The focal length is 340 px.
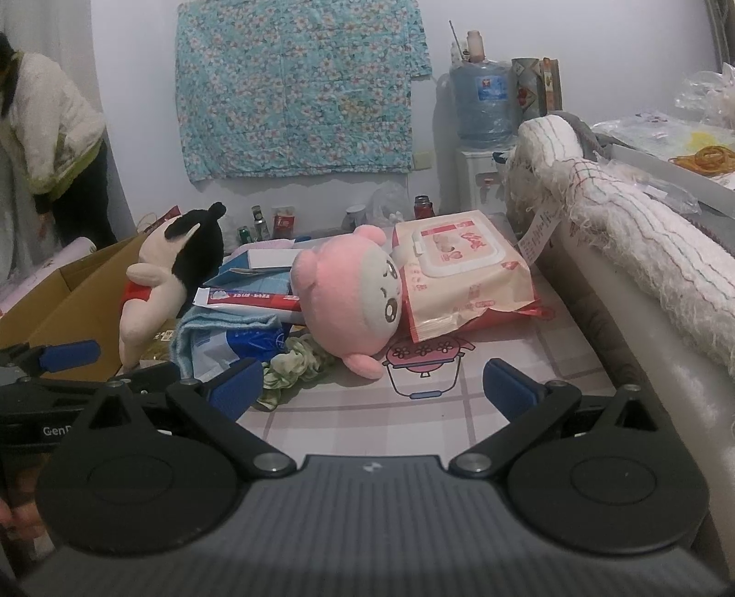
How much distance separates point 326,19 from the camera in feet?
3.918

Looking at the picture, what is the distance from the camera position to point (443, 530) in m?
0.042

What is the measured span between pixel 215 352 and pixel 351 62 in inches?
59.05

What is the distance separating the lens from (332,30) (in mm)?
1220

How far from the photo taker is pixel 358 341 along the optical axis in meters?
0.251

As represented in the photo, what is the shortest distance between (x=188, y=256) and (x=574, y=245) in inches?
16.81

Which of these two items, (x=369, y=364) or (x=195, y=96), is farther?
(x=195, y=96)

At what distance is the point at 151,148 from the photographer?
1.311 meters

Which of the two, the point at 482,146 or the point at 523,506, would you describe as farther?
the point at 482,146

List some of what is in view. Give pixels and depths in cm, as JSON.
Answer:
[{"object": "wipes pack", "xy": [464, 276], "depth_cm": 27.4}, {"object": "pink plush", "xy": [352, 303], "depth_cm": 24.0}, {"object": "green scrunchie", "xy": [294, 363], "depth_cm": 25.4}, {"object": "worktop", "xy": [441, 413], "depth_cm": 21.6}]

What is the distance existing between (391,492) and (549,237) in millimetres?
305

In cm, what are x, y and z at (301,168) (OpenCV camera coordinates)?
(-35.0, -57.8, 156.7)

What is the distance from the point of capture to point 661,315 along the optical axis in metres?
0.136

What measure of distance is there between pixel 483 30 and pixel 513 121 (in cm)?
46.9

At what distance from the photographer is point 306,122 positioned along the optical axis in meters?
1.454

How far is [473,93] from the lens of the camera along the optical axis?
1.208 metres

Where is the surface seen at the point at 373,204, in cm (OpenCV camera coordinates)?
(0.5, -39.9, 161.6)

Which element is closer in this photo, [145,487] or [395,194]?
[145,487]
